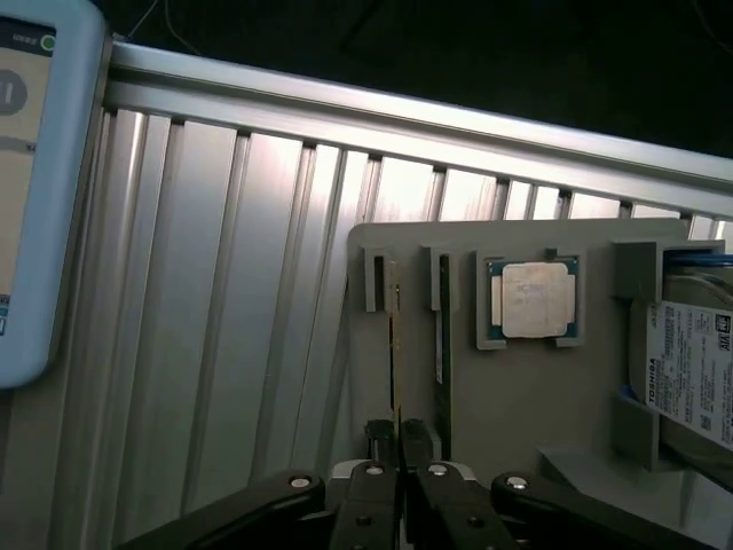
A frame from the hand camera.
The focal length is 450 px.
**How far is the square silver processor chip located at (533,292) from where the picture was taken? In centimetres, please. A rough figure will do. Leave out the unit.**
26

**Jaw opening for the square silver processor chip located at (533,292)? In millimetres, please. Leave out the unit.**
49

